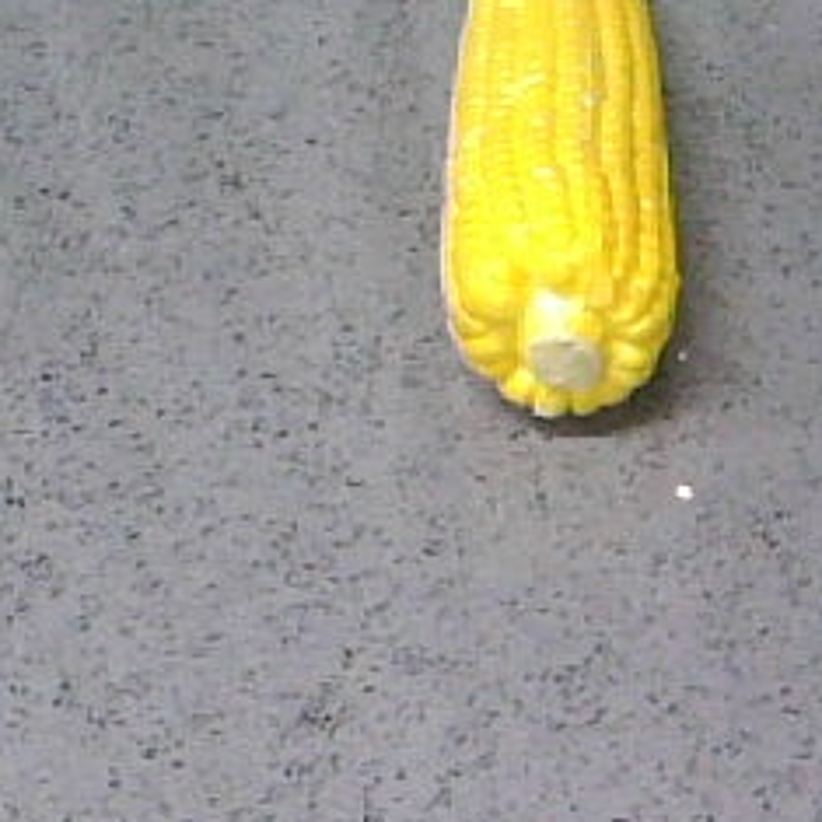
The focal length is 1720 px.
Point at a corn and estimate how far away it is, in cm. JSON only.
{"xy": [561, 281], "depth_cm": 34.4}
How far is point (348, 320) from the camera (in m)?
0.397
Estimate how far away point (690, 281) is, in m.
0.405
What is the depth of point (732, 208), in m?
0.420
